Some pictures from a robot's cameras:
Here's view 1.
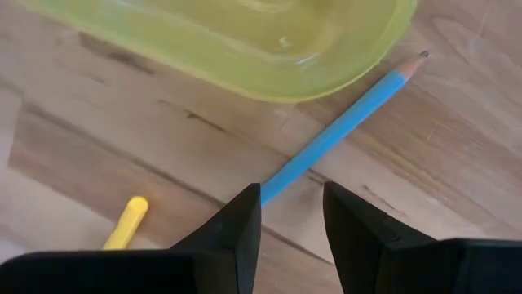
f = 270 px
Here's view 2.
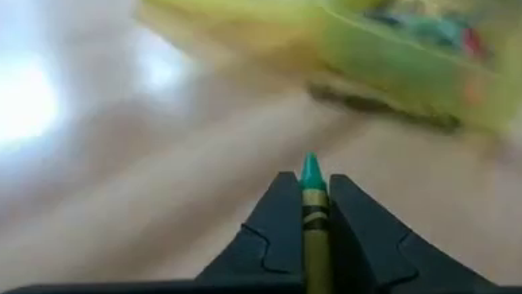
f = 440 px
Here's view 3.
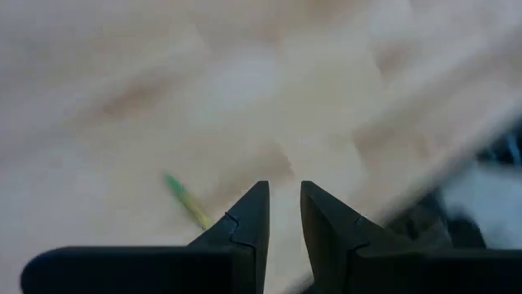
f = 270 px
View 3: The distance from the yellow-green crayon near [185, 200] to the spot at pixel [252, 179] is 5.5 cm.
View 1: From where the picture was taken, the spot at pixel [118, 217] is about 13.8 cm away.
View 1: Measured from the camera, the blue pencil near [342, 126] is 10.6 cm away.
